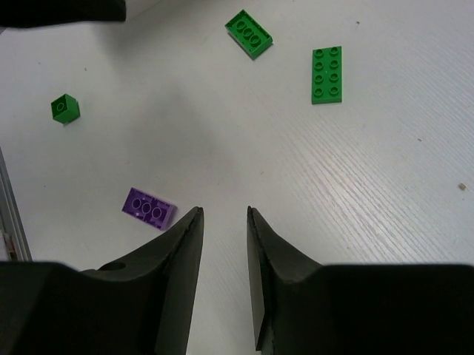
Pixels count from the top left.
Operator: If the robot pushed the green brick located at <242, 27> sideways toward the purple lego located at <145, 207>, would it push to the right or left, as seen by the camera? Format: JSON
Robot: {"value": "left"}
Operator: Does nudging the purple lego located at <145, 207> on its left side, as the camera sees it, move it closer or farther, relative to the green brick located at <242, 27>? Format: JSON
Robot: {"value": "closer"}
